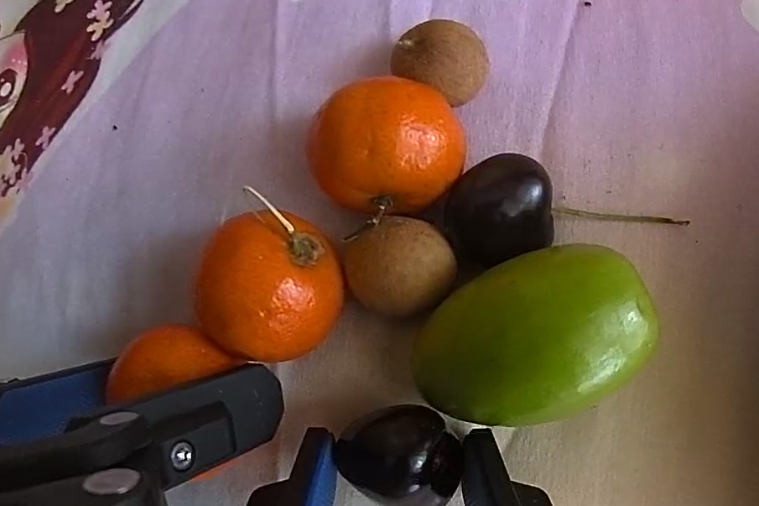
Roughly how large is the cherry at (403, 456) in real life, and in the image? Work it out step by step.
Physical size ~ 2.7 cm
Endpoints: (361, 418), (450, 500)
Apparent size = sqrt((450 - 361)**2 + (500 - 418)**2) = 121 px
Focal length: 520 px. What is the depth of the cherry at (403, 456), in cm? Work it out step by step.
Depth = focal length * physical size / apparent size = 520 * 2.7 / 121 = 11.6 cm
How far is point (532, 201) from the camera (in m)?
0.111
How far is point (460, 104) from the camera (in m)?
0.126
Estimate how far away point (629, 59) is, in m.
0.124
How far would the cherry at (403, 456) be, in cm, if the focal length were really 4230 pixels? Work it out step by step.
Depth = focal length * physical size / apparent size = 4230 * 2.7 / 121 = 94.4 cm
